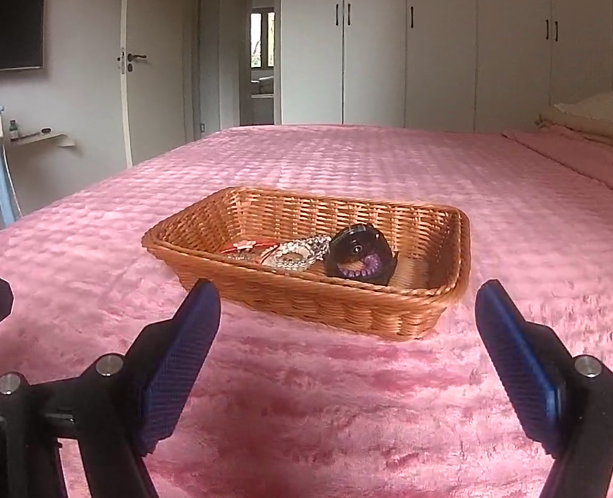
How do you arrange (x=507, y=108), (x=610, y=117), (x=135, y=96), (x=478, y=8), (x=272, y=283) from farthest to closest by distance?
(x=135, y=96), (x=507, y=108), (x=478, y=8), (x=610, y=117), (x=272, y=283)

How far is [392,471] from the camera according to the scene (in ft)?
0.617

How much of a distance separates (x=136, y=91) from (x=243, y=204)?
2164 millimetres

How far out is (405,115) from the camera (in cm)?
204.2

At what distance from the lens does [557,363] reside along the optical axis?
0.072 m

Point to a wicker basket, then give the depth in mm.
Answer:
(315,302), 304 mm

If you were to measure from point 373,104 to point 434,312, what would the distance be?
6.510 feet

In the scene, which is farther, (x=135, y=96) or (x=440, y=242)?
(x=135, y=96)

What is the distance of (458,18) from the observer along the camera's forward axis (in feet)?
5.757

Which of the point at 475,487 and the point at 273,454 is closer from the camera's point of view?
the point at 475,487

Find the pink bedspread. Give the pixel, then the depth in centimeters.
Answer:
(542, 220), 50.7 centimeters

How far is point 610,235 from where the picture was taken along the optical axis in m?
0.441

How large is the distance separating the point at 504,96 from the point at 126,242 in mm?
2140

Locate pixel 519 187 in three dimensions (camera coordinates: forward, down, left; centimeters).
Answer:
(66.8, -10.9, -41.2)

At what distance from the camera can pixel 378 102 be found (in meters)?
2.036

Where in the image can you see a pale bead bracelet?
(299, 253)

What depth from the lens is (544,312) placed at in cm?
30.9

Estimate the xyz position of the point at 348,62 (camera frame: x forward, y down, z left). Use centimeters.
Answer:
(196.5, -102.6, -22.0)

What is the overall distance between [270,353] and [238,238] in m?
0.212

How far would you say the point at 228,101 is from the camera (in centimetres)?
385.7
